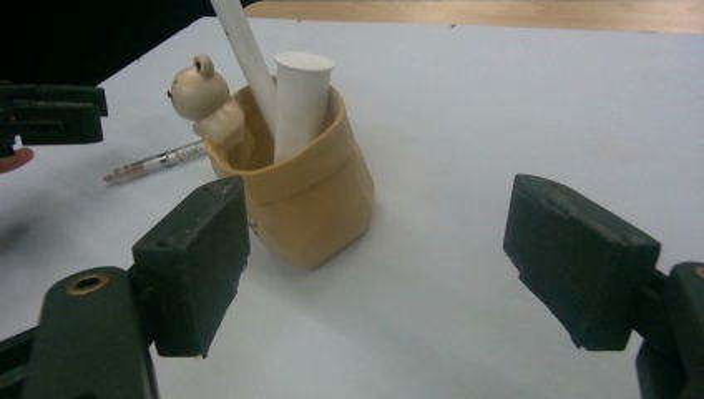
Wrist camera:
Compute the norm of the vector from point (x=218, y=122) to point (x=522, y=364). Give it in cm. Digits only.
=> 16.8
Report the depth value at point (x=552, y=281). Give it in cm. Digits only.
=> 8.4
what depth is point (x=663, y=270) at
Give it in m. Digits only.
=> 0.156
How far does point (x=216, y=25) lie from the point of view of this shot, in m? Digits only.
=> 0.515
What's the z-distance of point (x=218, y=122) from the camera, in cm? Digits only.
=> 16.8
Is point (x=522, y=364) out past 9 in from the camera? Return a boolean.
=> False
